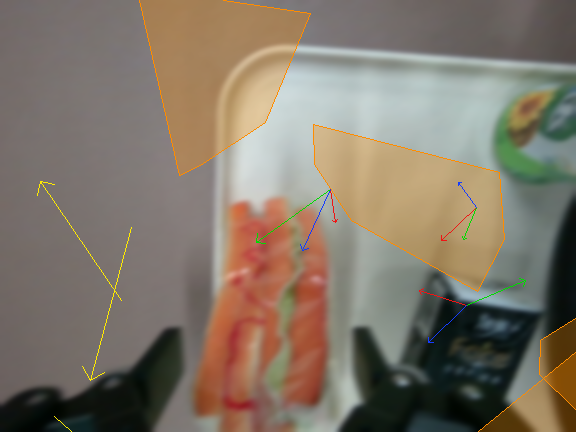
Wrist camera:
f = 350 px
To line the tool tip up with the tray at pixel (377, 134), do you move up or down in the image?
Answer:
up
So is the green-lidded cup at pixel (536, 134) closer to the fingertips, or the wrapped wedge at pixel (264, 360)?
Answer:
the wrapped wedge
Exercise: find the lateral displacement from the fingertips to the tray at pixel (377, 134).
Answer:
right: 5.6 cm
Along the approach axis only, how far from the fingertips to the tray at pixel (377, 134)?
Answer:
about 4.4 cm
